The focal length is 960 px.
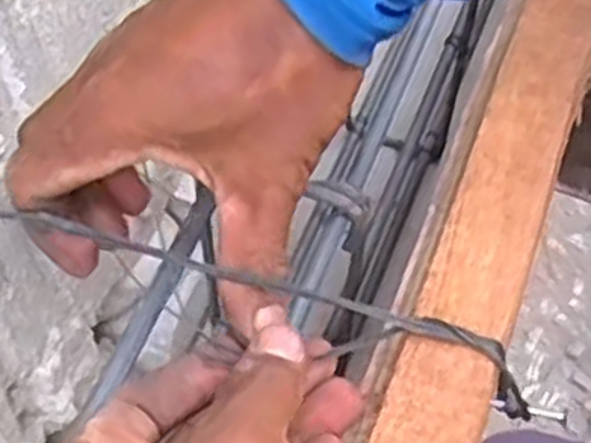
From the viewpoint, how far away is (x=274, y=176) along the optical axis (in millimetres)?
313

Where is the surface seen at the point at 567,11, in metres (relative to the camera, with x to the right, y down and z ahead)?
(0.111, -0.086, 0.387)

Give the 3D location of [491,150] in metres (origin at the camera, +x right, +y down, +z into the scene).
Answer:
(0.072, -0.026, 0.347)

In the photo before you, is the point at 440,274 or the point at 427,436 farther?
the point at 440,274

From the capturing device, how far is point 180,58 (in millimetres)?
301

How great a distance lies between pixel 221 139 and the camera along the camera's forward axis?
1.012 feet

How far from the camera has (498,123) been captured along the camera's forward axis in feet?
1.162

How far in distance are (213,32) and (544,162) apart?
0.128 meters

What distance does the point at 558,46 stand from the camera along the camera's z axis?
37.3cm

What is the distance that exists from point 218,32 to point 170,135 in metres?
0.036

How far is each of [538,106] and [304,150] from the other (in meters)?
0.102

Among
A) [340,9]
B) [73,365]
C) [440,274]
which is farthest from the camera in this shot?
[73,365]

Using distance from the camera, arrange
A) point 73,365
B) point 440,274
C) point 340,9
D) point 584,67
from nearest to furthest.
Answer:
point 340,9 → point 440,274 → point 584,67 → point 73,365

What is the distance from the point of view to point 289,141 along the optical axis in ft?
1.012

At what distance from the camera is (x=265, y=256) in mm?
318

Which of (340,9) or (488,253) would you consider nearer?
(340,9)

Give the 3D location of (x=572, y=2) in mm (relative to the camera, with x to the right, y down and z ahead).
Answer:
(113, -89, 386)

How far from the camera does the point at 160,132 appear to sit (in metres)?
0.309

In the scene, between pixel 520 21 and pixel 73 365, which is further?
pixel 73 365

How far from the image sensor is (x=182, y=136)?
1.014 feet

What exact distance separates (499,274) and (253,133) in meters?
0.094

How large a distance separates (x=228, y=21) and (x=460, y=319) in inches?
4.69

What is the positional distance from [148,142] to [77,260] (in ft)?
0.226
